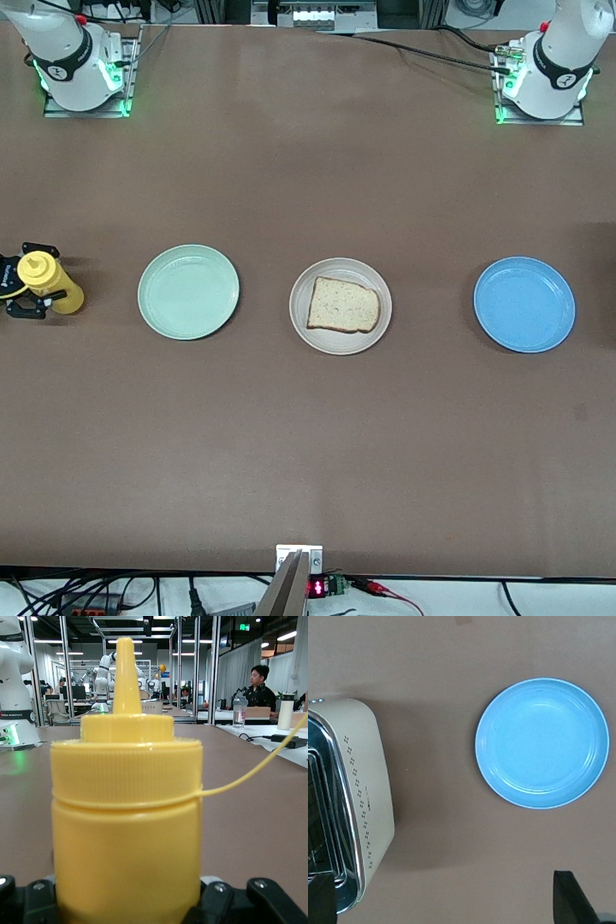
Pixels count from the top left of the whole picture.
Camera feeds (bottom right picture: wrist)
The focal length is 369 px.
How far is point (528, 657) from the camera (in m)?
0.546
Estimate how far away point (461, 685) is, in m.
0.555
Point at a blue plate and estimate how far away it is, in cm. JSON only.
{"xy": [542, 742], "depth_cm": 56.0}
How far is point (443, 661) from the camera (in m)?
0.549
